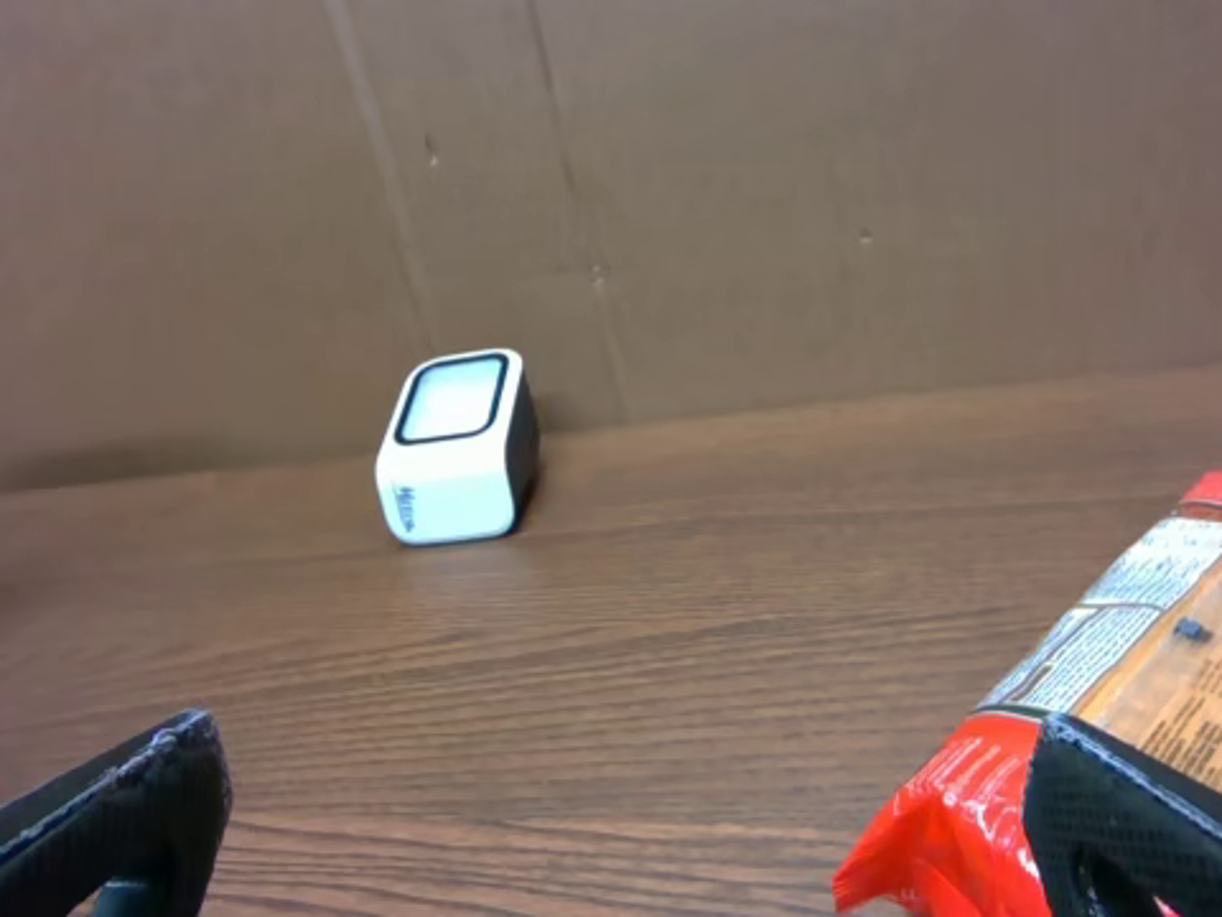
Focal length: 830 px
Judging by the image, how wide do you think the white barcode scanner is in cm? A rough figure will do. Approximately 11 centimetres.
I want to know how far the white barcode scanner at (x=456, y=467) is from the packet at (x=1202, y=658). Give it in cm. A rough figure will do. It comes to 39 centimetres.
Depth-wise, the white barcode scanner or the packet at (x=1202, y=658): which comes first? The packet sits closer.
